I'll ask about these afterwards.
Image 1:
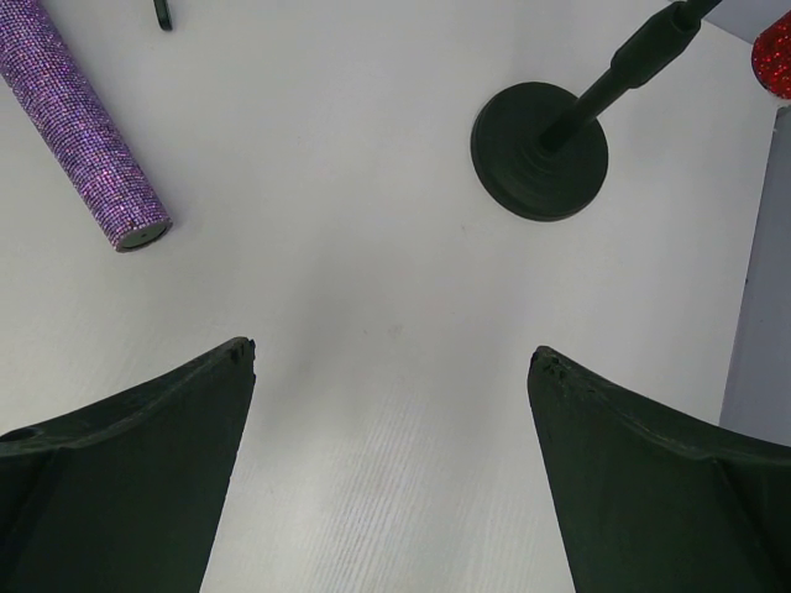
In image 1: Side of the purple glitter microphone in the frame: left.
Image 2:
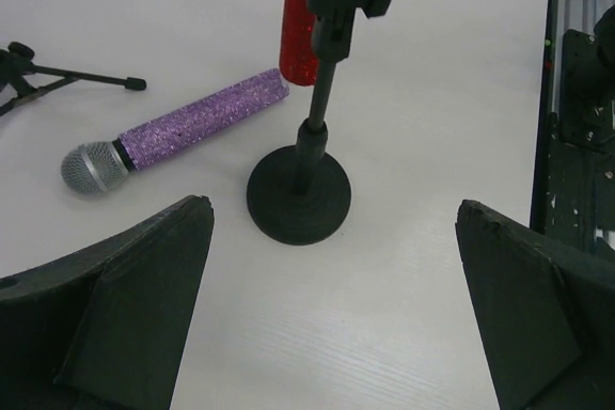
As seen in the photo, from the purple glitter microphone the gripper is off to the right.
